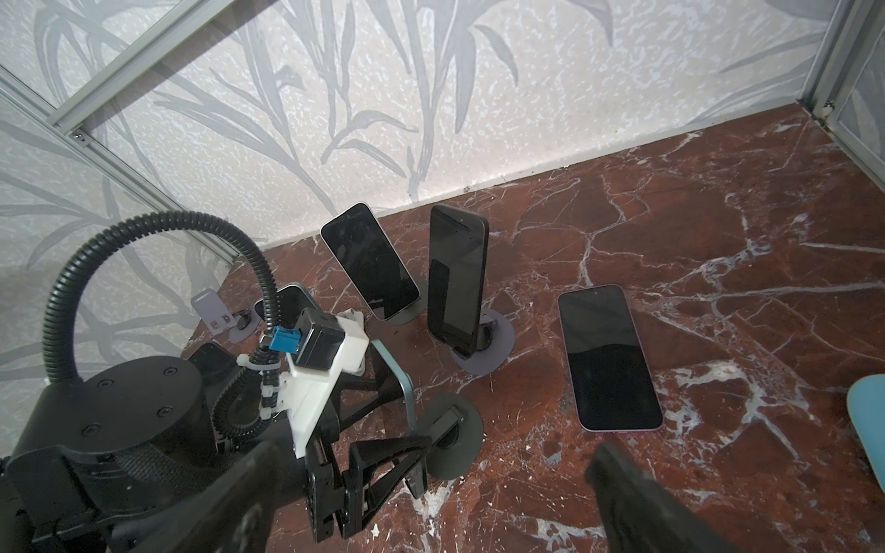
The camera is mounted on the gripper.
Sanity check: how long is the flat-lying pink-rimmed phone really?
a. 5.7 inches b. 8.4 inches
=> a
